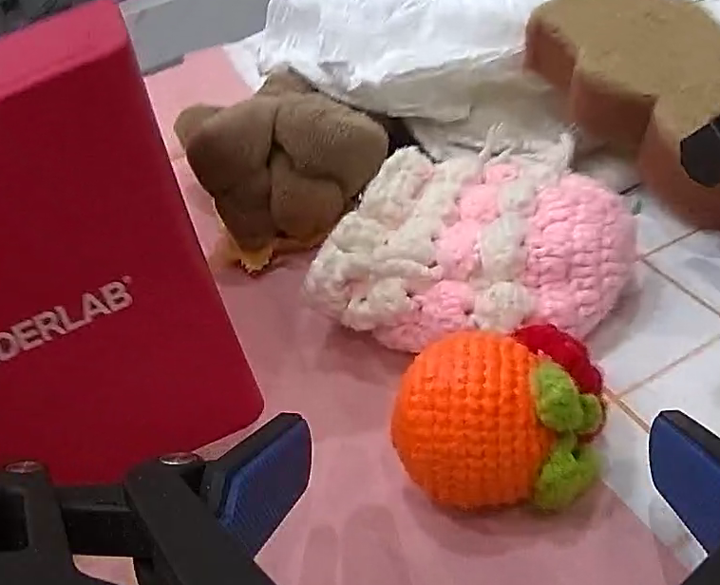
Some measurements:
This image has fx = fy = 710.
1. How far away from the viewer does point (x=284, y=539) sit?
Looks like 17.2 cm.
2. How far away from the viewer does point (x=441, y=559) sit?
Looks like 15.7 cm.
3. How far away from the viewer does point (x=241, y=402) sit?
Looks like 20.8 cm.
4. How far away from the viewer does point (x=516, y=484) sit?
Looks like 15.1 cm.
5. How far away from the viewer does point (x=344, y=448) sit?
Looks like 19.4 cm.
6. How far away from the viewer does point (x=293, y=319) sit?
Looks like 24.8 cm.
